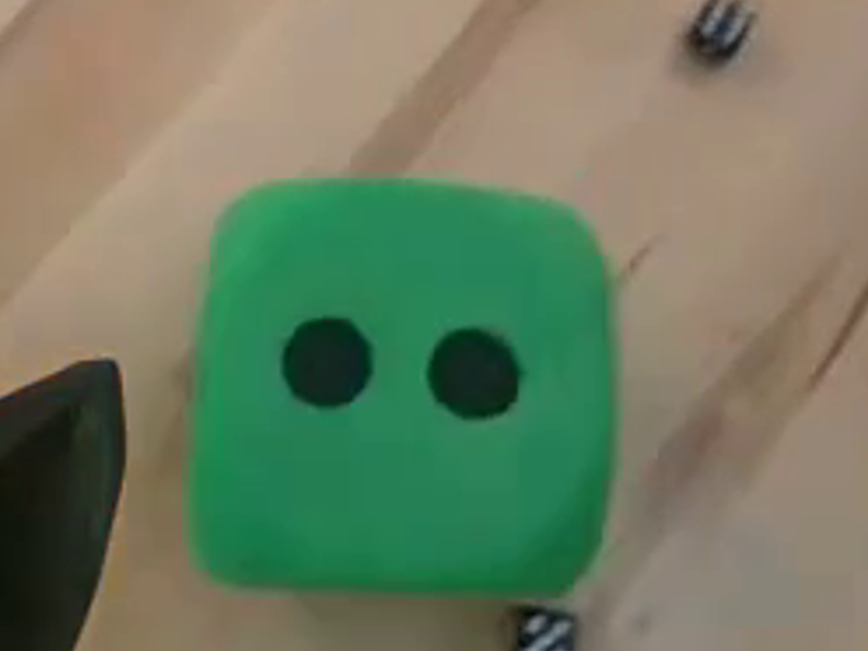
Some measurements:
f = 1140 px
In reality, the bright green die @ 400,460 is 7.6 centimetres wide.
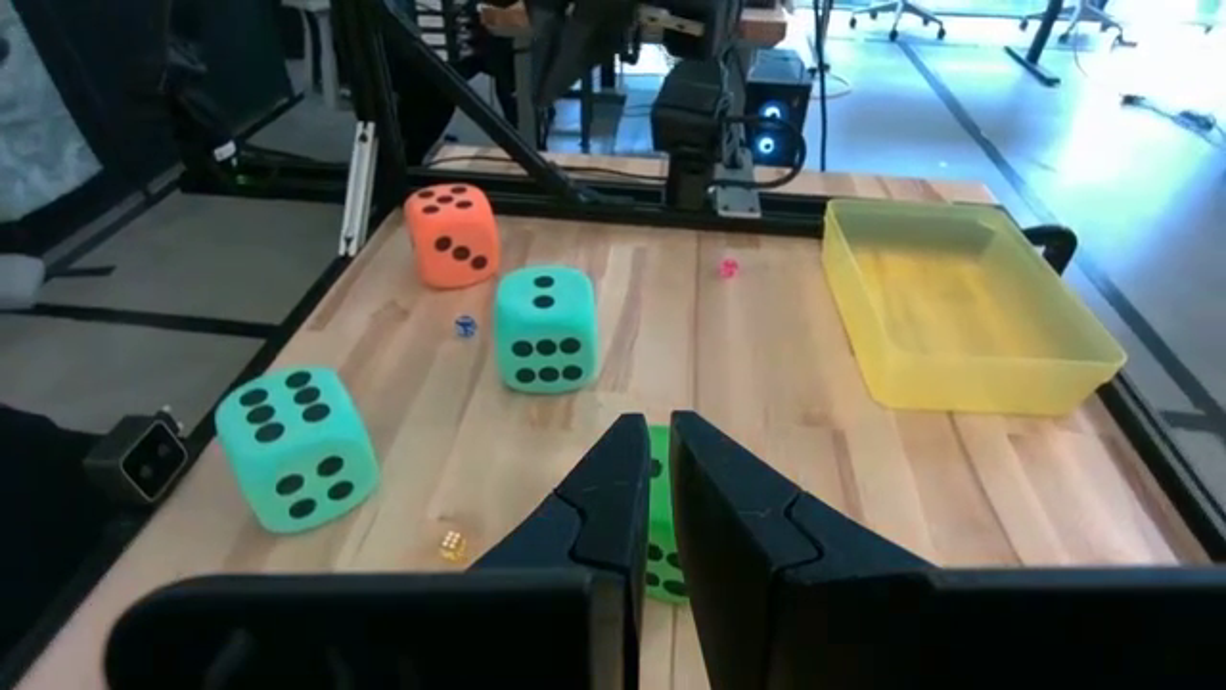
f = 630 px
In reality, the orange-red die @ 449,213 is 8.0 centimetres wide.
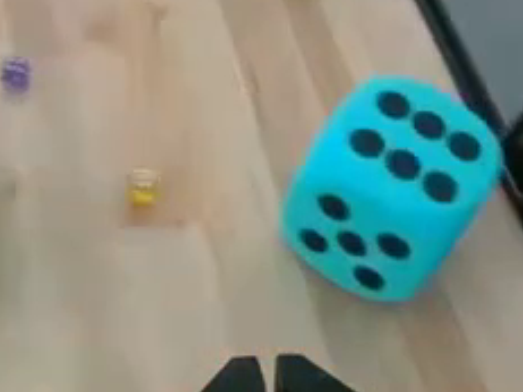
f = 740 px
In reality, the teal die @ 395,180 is 7.5 centimetres wide.
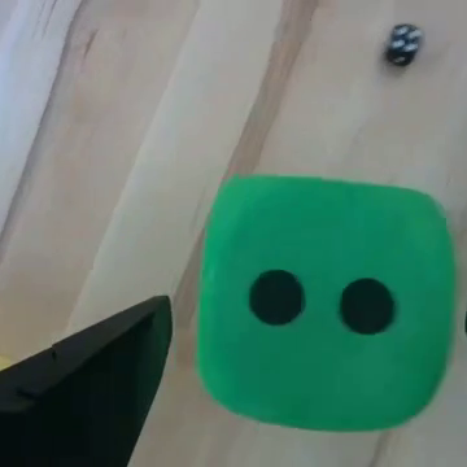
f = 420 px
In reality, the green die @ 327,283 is 7.6 centimetres wide.
